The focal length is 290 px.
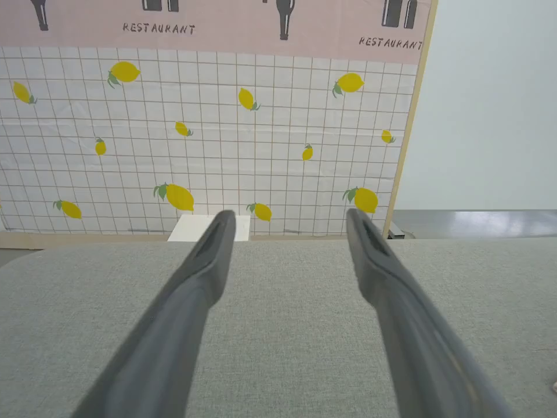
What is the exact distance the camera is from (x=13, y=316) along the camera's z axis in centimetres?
27.4

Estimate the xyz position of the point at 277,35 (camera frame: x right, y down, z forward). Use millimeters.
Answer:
(-4, -444, 701)

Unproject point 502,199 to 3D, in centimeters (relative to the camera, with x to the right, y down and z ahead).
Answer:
(95.4, -4.1, 118.6)

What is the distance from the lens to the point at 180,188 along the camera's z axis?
876mm

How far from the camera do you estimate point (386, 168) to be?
882mm

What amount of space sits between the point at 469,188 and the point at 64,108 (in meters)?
1.44

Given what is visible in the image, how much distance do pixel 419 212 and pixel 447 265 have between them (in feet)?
2.97

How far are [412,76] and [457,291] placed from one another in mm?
668

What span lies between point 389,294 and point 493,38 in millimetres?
1229

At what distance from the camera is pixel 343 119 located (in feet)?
2.65

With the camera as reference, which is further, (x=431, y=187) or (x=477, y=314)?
(x=431, y=187)

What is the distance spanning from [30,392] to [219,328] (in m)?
0.15

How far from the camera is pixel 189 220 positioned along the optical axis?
89.3cm

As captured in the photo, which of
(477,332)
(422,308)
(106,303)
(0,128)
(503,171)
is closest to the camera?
(422,308)

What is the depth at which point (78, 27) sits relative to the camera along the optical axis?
2.162 ft

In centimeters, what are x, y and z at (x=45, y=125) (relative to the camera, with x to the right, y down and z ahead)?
(-65.3, -23.5, 76.3)

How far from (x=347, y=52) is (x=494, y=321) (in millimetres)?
696

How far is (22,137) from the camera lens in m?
0.78

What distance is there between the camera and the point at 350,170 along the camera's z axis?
0.88 m

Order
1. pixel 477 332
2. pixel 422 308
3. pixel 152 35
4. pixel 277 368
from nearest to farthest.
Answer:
pixel 422 308 → pixel 277 368 → pixel 477 332 → pixel 152 35

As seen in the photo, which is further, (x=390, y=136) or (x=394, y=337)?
(x=390, y=136)

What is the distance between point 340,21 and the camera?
27.44 inches
